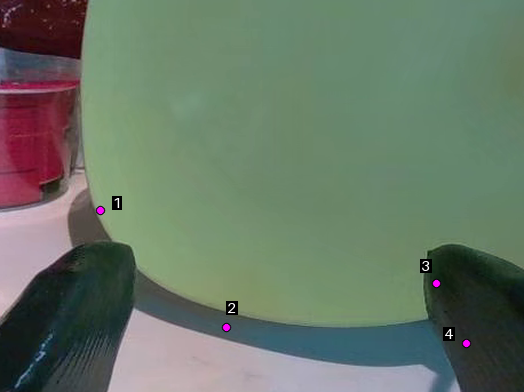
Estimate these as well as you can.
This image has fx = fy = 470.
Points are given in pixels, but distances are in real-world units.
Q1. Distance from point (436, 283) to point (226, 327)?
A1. 5.1 in or so.

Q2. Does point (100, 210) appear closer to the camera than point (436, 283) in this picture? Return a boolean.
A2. False

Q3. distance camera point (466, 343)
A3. Close to 3.4 in.

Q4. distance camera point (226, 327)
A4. 8.2 in, roughly.

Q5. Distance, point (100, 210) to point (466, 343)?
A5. Looks like 6.4 in.

